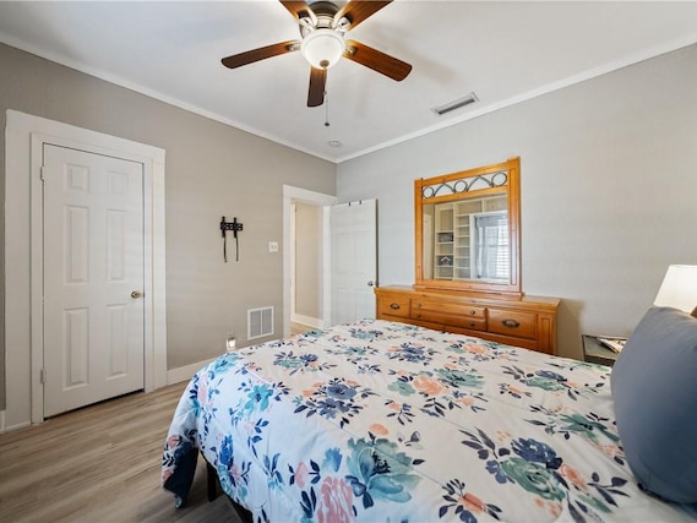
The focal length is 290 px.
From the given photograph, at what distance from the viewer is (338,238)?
4.17m

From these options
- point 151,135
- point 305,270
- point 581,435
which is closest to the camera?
point 581,435

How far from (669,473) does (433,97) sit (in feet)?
9.36

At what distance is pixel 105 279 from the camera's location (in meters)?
2.25

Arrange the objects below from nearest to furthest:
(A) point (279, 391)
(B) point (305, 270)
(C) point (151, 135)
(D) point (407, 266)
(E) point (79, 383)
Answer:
(A) point (279, 391) → (E) point (79, 383) → (C) point (151, 135) → (D) point (407, 266) → (B) point (305, 270)

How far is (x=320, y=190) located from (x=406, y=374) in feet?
10.6

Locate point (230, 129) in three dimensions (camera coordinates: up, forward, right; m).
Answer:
(1.44, 3.06, -1.29)

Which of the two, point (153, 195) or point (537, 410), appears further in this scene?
point (153, 195)

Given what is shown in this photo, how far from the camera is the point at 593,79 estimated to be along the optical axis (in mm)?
2442

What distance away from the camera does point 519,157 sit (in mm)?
2794

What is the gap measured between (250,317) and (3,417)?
6.37ft

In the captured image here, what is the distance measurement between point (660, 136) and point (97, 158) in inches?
168

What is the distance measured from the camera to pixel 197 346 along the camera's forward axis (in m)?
2.83

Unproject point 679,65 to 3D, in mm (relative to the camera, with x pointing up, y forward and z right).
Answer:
(1362, 2153, 2283)

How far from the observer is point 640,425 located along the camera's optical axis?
74 centimetres

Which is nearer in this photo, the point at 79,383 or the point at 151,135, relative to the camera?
the point at 79,383

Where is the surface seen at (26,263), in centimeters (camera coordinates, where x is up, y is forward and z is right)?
(-2, 190, -229)

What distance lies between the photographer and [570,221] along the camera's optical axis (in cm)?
256

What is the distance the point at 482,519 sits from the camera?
61cm

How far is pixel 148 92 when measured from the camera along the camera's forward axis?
2.47 metres

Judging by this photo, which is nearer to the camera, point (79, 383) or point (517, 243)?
point (79, 383)

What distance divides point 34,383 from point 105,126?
6.68 feet

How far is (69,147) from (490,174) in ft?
11.9
